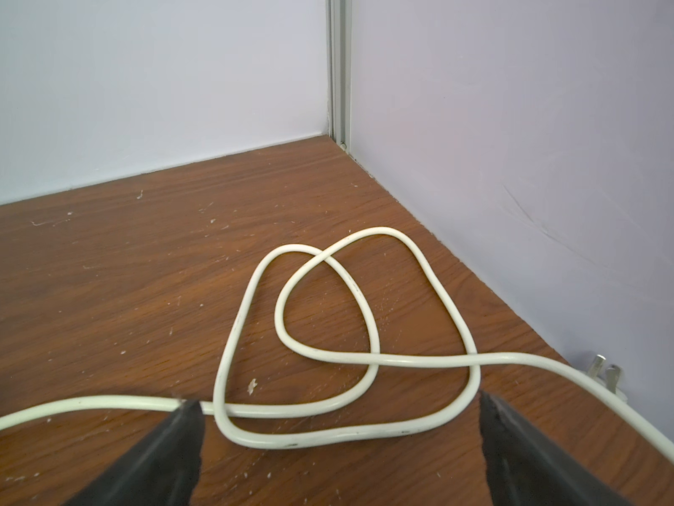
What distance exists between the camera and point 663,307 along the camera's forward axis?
18.7 centimetres

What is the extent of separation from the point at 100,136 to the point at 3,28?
119 mm

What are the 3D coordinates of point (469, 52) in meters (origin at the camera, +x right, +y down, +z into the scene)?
(0.121, -0.172, 0.264)

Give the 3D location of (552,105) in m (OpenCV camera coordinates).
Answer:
(0.161, -0.103, 0.214)

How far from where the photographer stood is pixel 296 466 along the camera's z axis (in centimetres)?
17.1

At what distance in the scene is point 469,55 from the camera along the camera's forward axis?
10.41 inches

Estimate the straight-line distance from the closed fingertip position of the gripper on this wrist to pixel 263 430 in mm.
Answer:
119

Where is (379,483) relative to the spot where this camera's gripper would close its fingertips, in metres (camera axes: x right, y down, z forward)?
(0.025, 0.074, 0.070)

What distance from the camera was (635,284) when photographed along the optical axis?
19.7 cm

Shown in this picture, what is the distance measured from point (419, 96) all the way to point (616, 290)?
0.26 metres

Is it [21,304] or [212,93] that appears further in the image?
[212,93]

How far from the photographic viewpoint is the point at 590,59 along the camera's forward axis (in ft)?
0.61

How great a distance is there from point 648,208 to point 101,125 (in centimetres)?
57.6

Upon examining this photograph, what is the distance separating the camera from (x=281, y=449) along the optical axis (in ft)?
0.58

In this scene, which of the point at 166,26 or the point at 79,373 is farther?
the point at 166,26

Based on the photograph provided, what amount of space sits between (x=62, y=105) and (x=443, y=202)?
1.624 feet

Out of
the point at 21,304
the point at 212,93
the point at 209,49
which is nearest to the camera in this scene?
the point at 21,304

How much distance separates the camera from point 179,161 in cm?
45.3

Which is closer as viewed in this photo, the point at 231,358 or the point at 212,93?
the point at 231,358

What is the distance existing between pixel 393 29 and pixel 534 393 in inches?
14.86

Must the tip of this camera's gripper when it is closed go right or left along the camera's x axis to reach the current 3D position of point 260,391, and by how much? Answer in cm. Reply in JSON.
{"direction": "left", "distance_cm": 5.4}

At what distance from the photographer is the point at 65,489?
16.7 centimetres

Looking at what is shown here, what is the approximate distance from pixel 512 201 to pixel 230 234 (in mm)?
295

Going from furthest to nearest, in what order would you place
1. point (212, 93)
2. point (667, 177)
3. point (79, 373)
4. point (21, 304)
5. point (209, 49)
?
point (212, 93) → point (209, 49) → point (21, 304) → point (79, 373) → point (667, 177)

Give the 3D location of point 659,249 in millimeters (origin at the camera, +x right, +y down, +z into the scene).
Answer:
(203, -2, 181)

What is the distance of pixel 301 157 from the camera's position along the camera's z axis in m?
0.47

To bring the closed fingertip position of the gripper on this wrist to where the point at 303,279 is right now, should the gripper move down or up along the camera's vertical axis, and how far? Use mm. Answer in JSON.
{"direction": "up", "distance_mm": 27}
